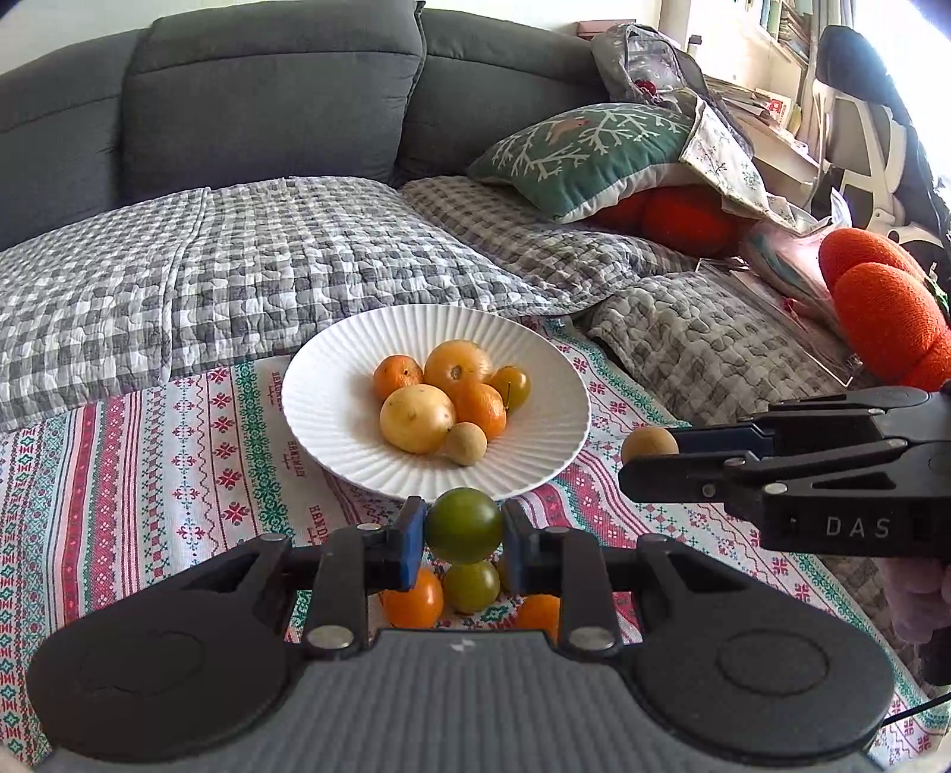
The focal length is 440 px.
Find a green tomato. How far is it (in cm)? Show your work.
Pixel: (463, 521)
Edges: (463, 487), (463, 563)
Apparent span = 563 - 487 = 76 px
Real span ≈ 2.6 cm
Distance = focal length · real span / apparent span = 440 · 2.6 / 76 = 15.1 cm
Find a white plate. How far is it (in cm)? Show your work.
Pixel: (331, 409)
Edges: (283, 403), (588, 403)
Apparent span = 588 - 283 = 305 px
Real span ≈ 20.6 cm
Distance = focal length · real span / apparent span = 440 · 20.6 / 305 = 29.7 cm
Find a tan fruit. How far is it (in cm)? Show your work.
Pixel: (417, 417)
Edges: (386, 400), (446, 434)
Apparent span = √((446 - 386)² + (434 - 400)²) = 69 px
Real span ≈ 4.5 cm
Distance = focal length · real span / apparent span = 440 · 4.5 / 69 = 28.7 cm
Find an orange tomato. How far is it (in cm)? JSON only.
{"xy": [417, 607], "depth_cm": 20.1}
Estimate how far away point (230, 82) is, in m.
0.56
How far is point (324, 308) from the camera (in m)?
0.37
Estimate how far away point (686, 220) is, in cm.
53.6
